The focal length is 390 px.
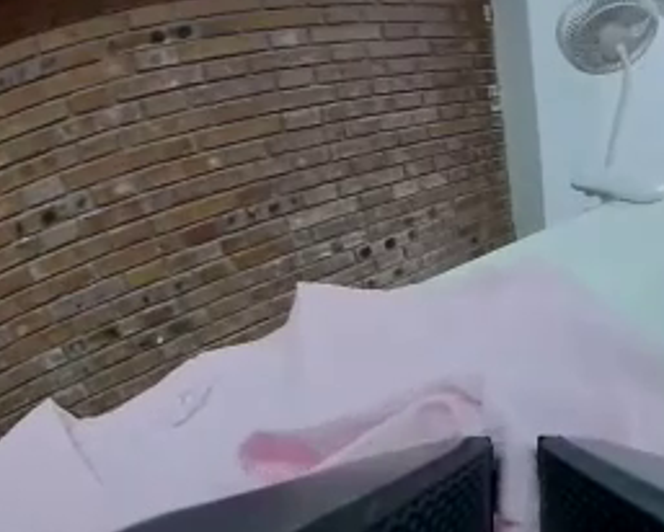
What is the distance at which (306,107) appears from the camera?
1182 millimetres

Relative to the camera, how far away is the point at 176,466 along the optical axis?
203 millimetres

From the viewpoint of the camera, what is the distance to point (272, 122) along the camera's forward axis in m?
1.17

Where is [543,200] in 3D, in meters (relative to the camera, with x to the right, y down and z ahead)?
(0.793, -0.263, 1.343)

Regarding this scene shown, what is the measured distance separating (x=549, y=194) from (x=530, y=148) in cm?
20.2

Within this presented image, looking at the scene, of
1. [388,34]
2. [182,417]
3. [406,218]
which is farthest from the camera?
[406,218]

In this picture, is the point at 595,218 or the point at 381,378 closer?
the point at 381,378

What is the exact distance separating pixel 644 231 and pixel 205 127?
3.608ft

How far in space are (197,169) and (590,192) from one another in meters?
1.01

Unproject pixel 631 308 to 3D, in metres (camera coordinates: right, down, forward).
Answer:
(0.186, 0.030, 0.198)

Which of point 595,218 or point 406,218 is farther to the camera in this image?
point 406,218

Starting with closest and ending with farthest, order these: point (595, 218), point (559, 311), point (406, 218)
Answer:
point (559, 311) < point (595, 218) < point (406, 218)

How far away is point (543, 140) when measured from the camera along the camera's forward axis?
1266mm

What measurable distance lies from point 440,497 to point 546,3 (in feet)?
5.24

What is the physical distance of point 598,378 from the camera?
14.2 cm

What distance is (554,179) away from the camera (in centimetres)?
132.9

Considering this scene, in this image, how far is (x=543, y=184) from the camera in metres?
1.32

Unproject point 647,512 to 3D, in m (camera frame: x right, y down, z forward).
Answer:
(0.052, 0.048, 0.049)

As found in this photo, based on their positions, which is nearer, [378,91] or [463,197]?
[378,91]

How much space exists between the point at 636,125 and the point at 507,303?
232.7 cm

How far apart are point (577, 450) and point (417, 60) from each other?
4.563ft

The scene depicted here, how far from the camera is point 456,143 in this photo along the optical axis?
1371 mm

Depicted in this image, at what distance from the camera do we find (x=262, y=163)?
46.82 inches
